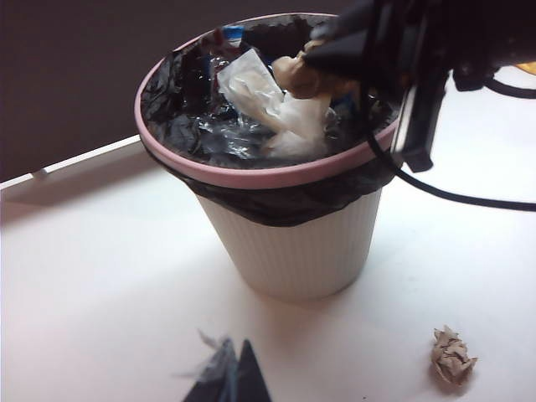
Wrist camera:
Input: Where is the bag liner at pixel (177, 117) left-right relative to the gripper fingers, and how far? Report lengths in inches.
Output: Left: 3 inches
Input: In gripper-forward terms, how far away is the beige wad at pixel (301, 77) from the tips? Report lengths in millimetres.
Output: 215 millimetres
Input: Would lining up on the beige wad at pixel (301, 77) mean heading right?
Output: Yes
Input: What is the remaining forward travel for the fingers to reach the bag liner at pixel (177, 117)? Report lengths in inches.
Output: 11 inches
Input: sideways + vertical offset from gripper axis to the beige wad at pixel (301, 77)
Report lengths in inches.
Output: Right: 1 inch and up: 1 inch
